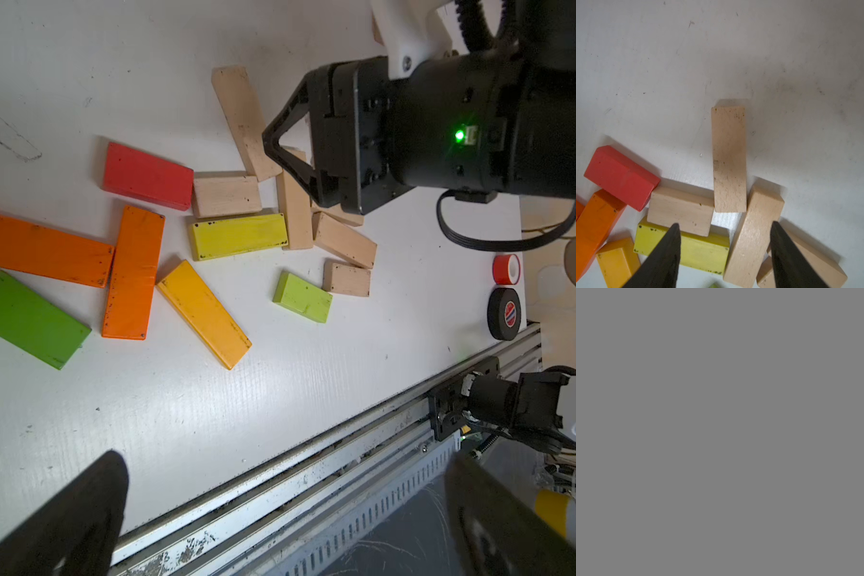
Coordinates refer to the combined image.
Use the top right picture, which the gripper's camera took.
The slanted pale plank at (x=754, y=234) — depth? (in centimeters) 15.9 cm
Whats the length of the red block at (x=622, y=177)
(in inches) 2.4 in
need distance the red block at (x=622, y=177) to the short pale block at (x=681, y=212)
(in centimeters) 6.2 cm
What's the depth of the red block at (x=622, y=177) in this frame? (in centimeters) 14.7 cm
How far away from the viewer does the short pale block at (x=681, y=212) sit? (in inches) 6.1 in
